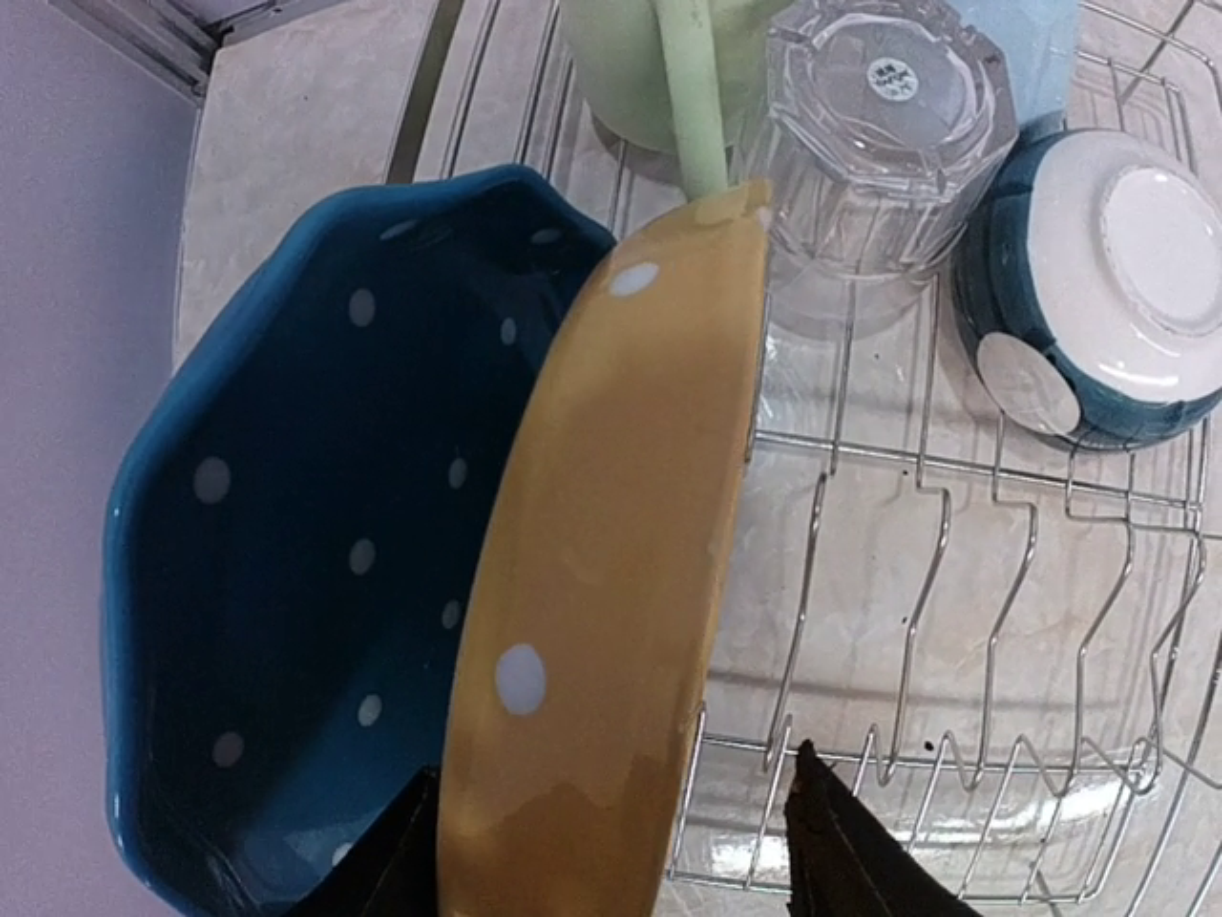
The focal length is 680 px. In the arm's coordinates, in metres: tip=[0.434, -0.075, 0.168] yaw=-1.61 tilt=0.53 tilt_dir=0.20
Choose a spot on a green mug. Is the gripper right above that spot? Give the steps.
Green mug: pixel (669, 67)
Spot straight below the gripper: (621, 793)
Gap right in the image: about 0.010 m
Gap up in the image: about 0.156 m
Image right, in the arm's axes = (cos(yaw), sin(yaw)) = (cos(-1.61), sin(-1.61)) = (-0.039, -0.999)
Image up, in the arm's axes = (-sin(yaw), cos(yaw)) = (0.999, -0.039)
Move = gap right * image right + gap up * image up = 0.010 * (-0.039, -0.999) + 0.156 * (0.999, -0.039) = (0.155, -0.016) m
New position = tip + move = (0.434, -0.075) + (0.155, -0.016) = (0.589, -0.091) m
Length of the move = sqrt(0.155^2 + (-0.016)^2) = 0.156 m
Lined up (within 0.02 m)? 0.156 >= 0.02, so no
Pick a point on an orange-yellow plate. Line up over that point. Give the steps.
Orange-yellow plate: pixel (592, 619)
Spot straight below the gripper: (621, 793)
Gap right in the image: about 0.002 m
Gap up in the image: about 0.033 m
Image right, in the arm's axes = (cos(yaw), sin(yaw)) = (cos(-1.61), sin(-1.61)) = (-0.039, -0.999)
Image up, in the arm's axes = (-sin(yaw), cos(yaw)) = (0.999, -0.039)
Move = gap right * image right + gap up * image up = 0.002 * (-0.039, -0.999) + 0.033 * (0.999, -0.039) = (0.033, -0.003) m
New position = tip + move = (0.434, -0.075) + (0.033, -0.003) = (0.467, -0.078) m
Length of the move = sqrt(0.033^2 + (-0.003)^2) = 0.033 m
Lined up before moving (within 0.02 m)? 0.033 >= 0.02, so no
